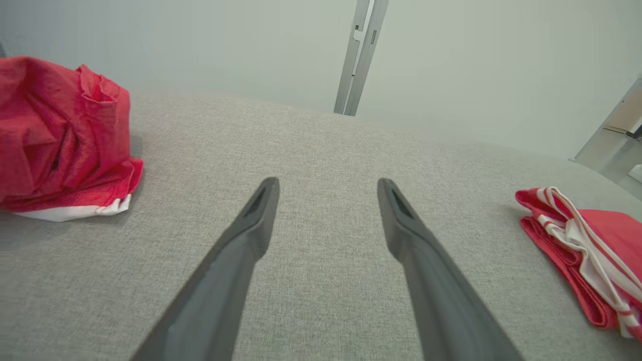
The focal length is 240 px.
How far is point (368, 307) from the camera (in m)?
0.18
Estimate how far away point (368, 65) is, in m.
0.73
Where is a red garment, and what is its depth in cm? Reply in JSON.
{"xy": [67, 164], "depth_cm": 18.0}
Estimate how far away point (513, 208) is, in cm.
30.5
